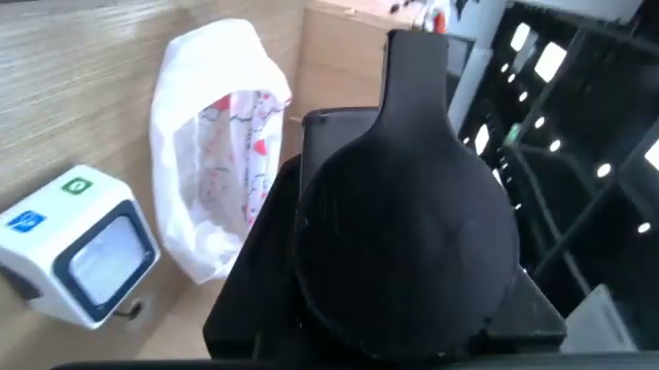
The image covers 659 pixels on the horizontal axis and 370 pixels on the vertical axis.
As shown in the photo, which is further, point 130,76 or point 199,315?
point 199,315

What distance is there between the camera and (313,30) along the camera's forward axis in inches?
31.47

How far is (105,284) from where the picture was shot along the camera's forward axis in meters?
0.304

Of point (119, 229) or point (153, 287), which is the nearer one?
point (119, 229)

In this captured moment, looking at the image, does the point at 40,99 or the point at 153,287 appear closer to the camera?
the point at 40,99

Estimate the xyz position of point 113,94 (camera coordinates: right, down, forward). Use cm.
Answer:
(-21.2, -8.8, 32.8)

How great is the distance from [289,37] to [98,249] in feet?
1.889

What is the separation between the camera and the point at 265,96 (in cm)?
49.9

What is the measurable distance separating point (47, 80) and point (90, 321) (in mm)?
205

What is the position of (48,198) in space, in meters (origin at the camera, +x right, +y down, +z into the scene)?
(-0.230, 0.013, 0.273)

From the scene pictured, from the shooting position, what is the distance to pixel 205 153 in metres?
0.521

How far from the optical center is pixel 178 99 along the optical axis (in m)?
0.342

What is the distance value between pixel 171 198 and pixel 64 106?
0.137 m

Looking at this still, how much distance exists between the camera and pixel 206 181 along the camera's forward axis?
1.804 feet

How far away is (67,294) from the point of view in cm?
26.7

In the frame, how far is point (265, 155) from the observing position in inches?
21.31

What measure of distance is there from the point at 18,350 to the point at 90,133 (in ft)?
0.699
